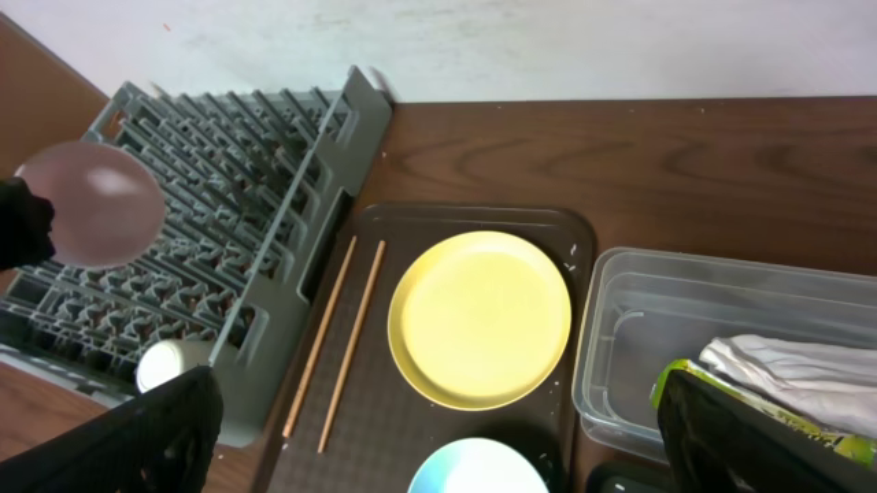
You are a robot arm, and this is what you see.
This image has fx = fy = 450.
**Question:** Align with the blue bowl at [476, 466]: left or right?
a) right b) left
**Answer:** a

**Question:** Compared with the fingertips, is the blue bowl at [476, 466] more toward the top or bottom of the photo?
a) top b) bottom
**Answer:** b

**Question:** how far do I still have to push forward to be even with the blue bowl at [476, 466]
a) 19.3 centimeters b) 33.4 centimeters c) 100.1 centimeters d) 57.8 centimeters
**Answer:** a

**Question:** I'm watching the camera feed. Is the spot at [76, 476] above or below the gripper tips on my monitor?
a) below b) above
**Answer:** a

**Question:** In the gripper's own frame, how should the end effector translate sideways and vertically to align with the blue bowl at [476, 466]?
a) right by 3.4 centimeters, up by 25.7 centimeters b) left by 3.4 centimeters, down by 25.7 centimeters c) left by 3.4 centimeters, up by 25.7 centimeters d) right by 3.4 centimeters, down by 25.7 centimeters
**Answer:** d

